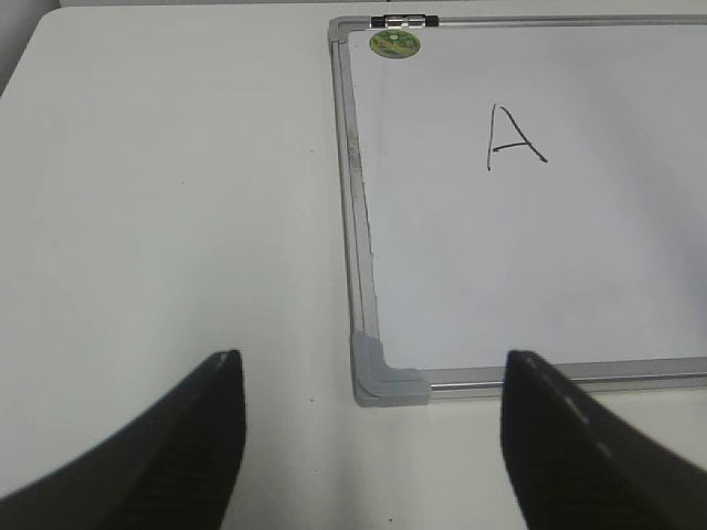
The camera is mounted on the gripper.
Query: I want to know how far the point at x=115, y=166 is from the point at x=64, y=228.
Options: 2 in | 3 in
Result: 3 in
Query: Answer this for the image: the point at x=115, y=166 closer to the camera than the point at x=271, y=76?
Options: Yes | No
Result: Yes
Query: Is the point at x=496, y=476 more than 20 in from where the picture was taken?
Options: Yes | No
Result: No
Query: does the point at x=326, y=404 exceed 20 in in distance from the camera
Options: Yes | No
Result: No
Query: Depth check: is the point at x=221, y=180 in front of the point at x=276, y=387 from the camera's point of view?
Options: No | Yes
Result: No
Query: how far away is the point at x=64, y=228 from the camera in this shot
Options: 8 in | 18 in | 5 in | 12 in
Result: 18 in
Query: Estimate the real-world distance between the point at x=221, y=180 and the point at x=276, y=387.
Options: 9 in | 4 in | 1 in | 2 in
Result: 9 in
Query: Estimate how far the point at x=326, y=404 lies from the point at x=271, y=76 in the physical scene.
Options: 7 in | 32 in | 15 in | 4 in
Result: 15 in
